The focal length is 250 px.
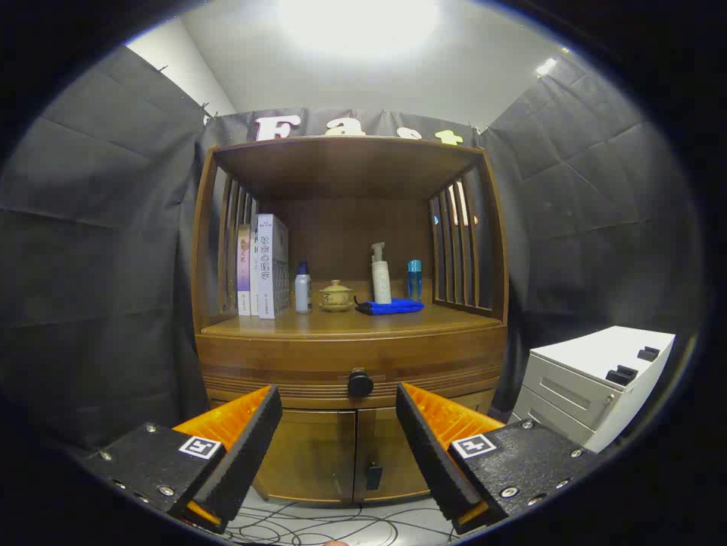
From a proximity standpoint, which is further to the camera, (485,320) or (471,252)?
(471,252)

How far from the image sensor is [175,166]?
84.6 centimetres

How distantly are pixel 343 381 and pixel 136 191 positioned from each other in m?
1.107

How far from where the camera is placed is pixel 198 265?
335 mm

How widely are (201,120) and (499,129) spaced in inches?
72.85

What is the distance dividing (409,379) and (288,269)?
17.41 inches

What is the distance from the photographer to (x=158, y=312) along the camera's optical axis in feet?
2.267

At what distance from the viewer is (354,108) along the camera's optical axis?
139.2 centimetres

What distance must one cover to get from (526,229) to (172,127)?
6.274 ft

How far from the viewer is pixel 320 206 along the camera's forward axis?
70.8 cm

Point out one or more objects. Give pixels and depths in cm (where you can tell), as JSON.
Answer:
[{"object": "pump bottle", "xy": [380, 273], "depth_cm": 63.0}, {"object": "round dark knob", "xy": [361, 384], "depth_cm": 30.9}, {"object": "folded blue cloth", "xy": [389, 307], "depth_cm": 54.2}, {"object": "lidded pot", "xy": [335, 296], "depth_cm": 57.7}, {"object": "small dark handle", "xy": [372, 476]}, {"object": "blue bottle", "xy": [414, 278], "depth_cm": 63.1}]

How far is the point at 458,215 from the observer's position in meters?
0.552

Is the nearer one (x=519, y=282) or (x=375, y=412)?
(x=375, y=412)

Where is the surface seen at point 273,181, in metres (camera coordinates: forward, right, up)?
(0.539, -0.214, 0.259)

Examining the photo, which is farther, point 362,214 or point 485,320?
point 362,214

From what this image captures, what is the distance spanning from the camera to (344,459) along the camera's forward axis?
324 millimetres

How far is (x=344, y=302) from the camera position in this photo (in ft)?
1.914

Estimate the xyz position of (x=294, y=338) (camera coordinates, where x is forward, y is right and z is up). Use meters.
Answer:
(0.346, -0.100, -0.112)
